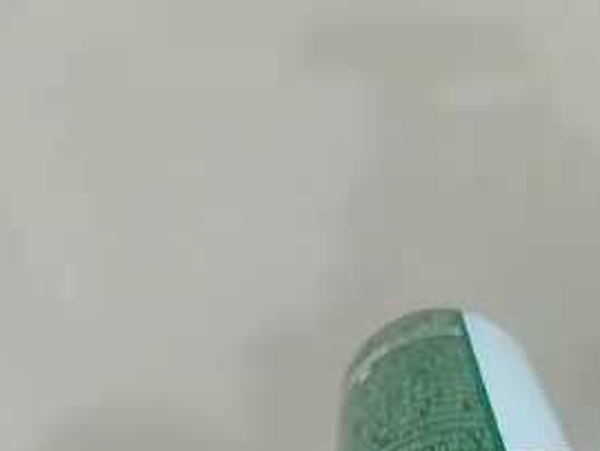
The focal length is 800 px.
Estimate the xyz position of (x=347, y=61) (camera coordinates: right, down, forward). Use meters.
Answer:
(0.017, -0.064, 0.309)

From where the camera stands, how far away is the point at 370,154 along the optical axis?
1.028ft

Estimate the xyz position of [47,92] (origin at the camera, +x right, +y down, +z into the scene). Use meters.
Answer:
(-0.103, -0.056, 0.316)

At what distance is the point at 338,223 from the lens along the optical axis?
0.318 metres

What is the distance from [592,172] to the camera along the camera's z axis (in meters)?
0.309

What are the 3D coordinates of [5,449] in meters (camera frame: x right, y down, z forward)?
(-0.136, 0.096, 0.338)

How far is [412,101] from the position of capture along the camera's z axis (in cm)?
31.0

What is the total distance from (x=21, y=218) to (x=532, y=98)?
0.700ft

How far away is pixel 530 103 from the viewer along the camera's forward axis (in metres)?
0.307

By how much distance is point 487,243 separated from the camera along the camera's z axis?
315 millimetres

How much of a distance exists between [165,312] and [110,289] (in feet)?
0.082

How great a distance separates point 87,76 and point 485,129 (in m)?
0.160

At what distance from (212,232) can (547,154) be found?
5.41 inches

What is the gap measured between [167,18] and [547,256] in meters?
0.180

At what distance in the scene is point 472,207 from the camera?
0.314 metres

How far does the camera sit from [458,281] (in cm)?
31.8

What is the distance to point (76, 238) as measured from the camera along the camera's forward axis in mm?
324
